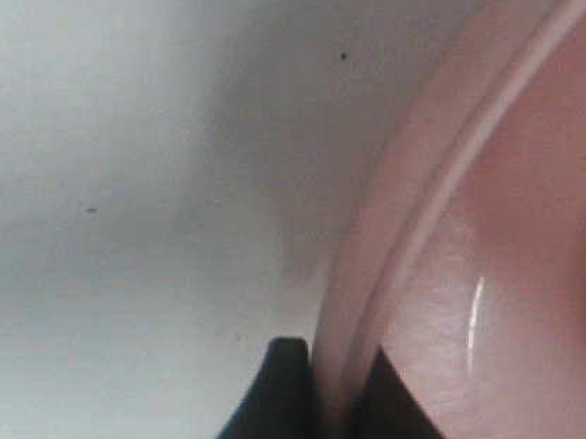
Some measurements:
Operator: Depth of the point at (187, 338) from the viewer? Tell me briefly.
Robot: Somewhere near 0.137 metres.
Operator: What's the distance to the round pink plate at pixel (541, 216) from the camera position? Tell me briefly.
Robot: 0.126 metres, roughly.
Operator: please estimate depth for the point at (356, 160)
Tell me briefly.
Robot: It's roughly 0.132 metres from the lens.
